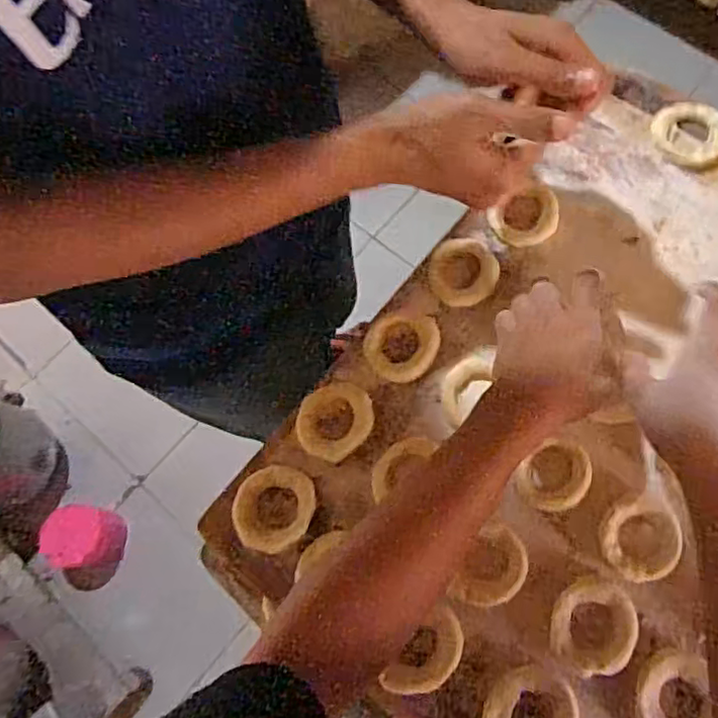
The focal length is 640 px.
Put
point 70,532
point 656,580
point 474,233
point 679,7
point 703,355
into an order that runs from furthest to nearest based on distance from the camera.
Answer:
point 679,7 → point 70,532 → point 474,233 → point 656,580 → point 703,355

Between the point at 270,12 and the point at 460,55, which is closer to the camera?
the point at 460,55

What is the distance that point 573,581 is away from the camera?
0.479m

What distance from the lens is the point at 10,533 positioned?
4.896ft

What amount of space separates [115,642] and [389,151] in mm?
1456

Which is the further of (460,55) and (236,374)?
(236,374)

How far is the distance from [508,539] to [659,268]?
27.2 centimetres

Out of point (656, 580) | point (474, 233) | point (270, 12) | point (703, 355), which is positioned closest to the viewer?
point (703, 355)

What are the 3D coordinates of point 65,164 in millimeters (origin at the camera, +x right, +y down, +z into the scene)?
(-188, -130, 447)

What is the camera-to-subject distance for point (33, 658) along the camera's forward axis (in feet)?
4.194

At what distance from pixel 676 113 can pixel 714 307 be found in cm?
25.3

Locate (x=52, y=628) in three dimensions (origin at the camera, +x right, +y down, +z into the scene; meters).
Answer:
(-0.539, 0.483, 1.292)

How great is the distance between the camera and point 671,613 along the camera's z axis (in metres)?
0.460

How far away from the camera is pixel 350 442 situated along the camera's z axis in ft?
1.801

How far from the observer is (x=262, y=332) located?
0.744m

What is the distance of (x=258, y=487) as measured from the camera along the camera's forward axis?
54.1 cm

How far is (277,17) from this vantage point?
1.708 ft

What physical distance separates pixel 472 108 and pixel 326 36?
0.201 metres

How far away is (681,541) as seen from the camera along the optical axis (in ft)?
1.530

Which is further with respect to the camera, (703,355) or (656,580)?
(656,580)

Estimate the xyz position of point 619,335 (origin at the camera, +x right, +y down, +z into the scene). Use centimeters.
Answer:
(22.5, -2.1, 52.0)

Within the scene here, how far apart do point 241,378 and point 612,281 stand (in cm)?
41.6

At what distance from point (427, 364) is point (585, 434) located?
145 mm
